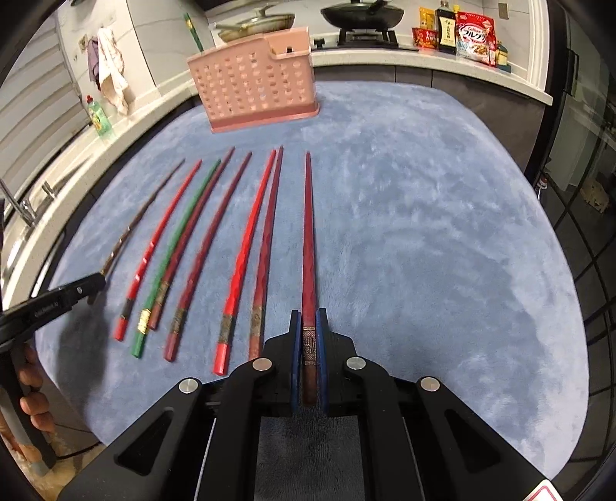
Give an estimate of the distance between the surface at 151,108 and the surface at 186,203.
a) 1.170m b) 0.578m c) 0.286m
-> b)
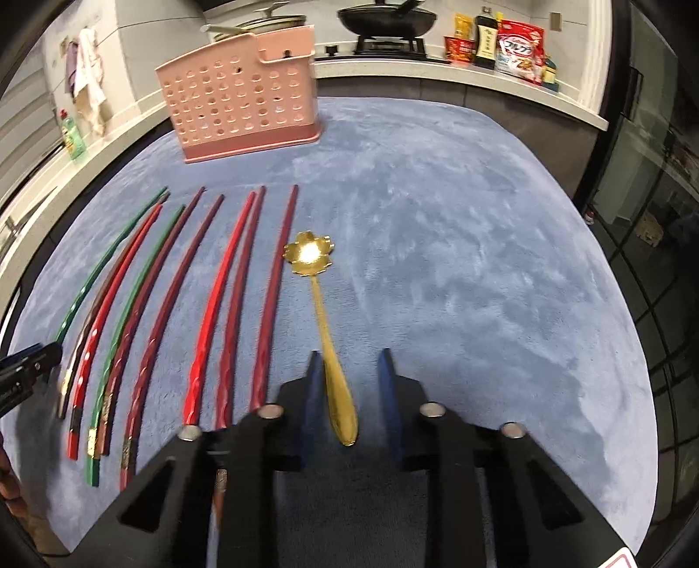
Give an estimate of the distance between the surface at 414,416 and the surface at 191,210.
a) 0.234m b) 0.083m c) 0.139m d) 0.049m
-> a)
